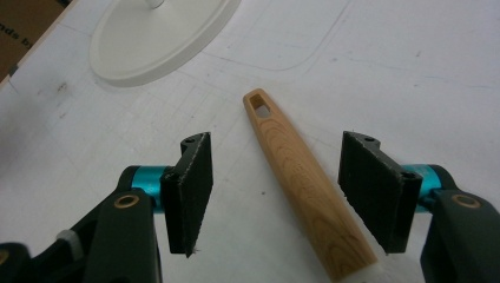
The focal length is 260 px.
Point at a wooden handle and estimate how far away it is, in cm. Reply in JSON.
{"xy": [301, 177], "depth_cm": 13.3}
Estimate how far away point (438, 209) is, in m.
0.062
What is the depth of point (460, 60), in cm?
13.4
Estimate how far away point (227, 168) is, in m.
0.167
